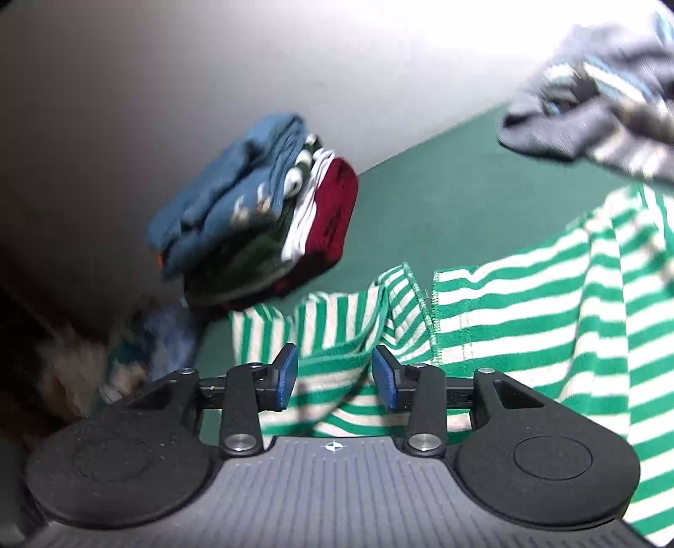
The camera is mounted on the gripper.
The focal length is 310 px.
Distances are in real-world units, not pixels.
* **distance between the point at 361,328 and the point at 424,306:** 4.5 centimetres
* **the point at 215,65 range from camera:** 37.1 centimetres
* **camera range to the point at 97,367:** 83.0 centimetres
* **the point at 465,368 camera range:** 14.7 centimetres
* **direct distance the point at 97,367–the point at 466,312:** 116.8 centimetres
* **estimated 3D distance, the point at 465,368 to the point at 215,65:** 49.0 centimetres
